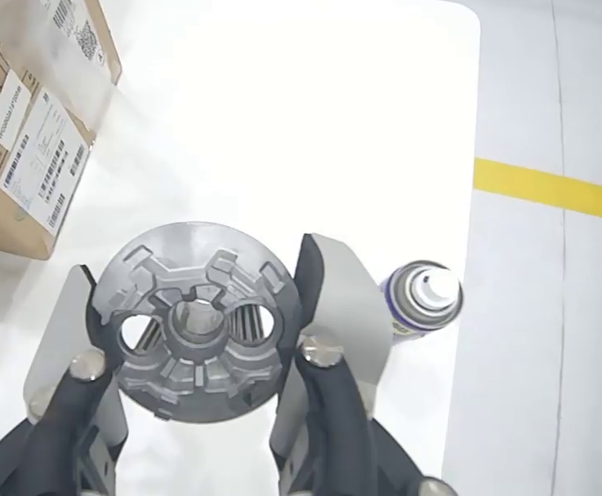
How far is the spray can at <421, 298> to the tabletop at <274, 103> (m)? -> approx. 0.25 metres
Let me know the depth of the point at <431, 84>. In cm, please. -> approx. 43 centimetres
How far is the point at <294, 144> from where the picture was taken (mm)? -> approx. 387 millimetres
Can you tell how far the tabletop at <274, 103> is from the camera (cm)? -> approx. 40 centimetres
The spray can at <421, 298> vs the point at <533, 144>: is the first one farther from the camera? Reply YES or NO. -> NO
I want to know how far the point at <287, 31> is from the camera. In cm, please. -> approx. 43 centimetres
